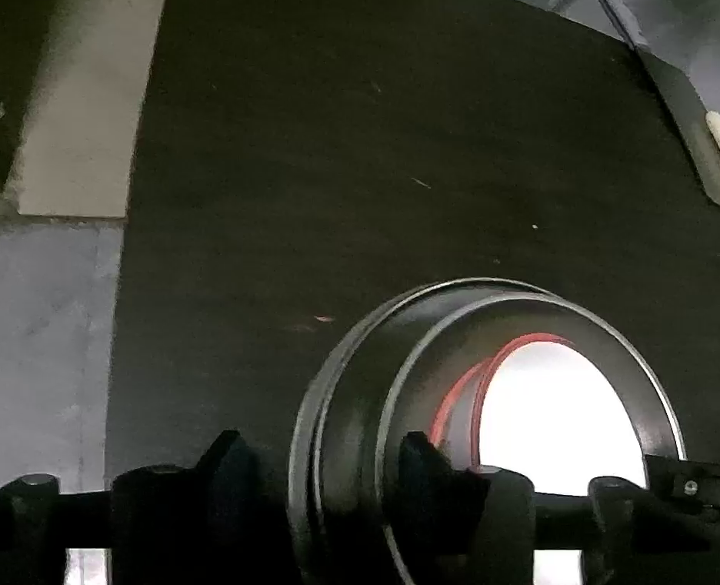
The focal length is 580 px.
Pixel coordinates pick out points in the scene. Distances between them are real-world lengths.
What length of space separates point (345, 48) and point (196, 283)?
0.188 metres

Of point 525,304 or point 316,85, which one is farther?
point 316,85

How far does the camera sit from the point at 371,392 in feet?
0.575

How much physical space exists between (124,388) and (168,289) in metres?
0.046

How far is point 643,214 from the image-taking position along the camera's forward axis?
13.97 inches

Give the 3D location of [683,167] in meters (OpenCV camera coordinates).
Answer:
(0.264, -0.103, 0.407)

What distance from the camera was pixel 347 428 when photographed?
0.172 meters

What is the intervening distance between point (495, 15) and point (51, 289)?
899 millimetres

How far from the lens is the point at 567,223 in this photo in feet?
1.055

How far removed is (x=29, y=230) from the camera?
994mm

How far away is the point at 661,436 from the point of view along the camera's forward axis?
7.66 inches

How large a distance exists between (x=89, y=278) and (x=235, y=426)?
91.4 centimetres

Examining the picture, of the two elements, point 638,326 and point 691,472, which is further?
point 638,326

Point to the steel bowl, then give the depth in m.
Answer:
(610, 340), 0.203 m

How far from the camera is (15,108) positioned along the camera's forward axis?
1.096m

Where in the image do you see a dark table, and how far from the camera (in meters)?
(395,148), 0.302 meters

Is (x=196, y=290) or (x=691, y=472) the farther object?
(x=196, y=290)

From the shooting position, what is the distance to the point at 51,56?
46.96 inches

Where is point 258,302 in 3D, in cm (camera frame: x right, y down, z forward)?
(-4.2, 0.4, 23.5)
